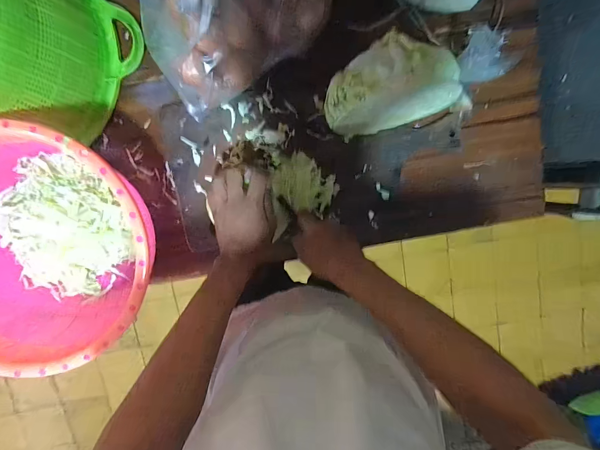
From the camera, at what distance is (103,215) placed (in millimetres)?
495

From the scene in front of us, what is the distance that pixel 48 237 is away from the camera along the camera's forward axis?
47.2cm

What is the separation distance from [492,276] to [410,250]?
32.8 cm

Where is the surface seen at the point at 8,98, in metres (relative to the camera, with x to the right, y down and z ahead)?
(-0.352, -0.153, 0.374)

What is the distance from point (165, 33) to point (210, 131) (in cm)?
14.8

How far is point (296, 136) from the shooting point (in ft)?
1.68

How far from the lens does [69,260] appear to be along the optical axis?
19.53 inches

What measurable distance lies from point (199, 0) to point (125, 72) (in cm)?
25.8

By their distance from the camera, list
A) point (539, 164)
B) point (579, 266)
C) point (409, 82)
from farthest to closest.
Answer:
point (579, 266), point (539, 164), point (409, 82)

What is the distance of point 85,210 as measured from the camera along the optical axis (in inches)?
18.70

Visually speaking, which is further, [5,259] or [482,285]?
[482,285]

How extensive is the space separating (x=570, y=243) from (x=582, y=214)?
89.6cm

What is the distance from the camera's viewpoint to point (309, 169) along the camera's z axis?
508 millimetres

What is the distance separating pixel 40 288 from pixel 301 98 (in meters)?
0.53

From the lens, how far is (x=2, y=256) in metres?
0.49

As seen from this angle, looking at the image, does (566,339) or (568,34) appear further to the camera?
(566,339)

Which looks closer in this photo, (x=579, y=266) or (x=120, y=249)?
(x=120, y=249)

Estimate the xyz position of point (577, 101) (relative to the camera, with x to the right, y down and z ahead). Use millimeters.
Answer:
(473, -210, 528)

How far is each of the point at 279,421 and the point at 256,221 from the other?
0.23 m

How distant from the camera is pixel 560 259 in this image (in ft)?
4.14

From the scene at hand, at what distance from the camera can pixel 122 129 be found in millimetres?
506

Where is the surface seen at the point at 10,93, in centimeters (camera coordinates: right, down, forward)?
(-34.8, -15.9, 37.3)

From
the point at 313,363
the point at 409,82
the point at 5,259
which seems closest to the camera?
the point at 313,363
